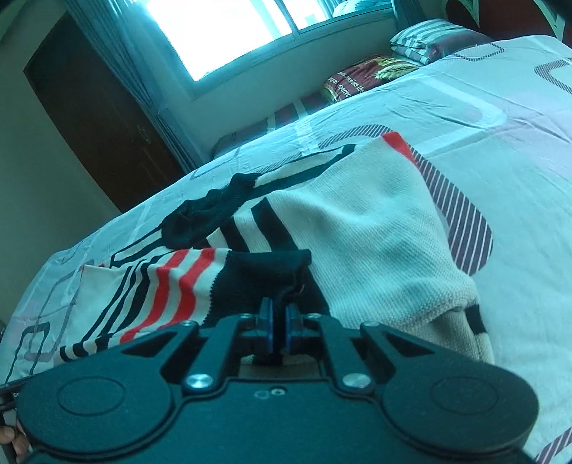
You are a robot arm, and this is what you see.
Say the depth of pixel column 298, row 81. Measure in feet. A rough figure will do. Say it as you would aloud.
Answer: five feet
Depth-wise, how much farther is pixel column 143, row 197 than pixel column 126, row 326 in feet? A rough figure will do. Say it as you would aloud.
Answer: six feet
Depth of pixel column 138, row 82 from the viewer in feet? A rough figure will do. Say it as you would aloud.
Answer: four feet
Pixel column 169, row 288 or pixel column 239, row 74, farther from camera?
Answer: pixel column 239, row 74
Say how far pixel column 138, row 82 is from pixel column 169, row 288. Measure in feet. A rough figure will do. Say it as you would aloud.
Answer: six feet
